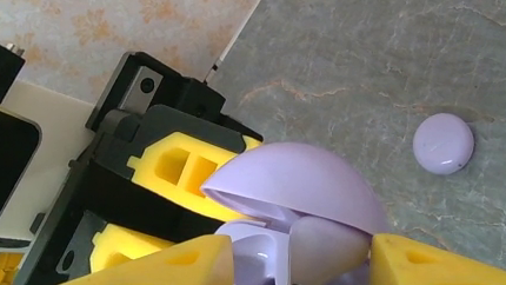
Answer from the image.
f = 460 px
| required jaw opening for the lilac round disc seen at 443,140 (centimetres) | 4.7 |
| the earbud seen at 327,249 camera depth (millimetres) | 94 |
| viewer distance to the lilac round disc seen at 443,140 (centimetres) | 36.1 |
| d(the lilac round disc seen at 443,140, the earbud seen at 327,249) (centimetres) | 28.8 |
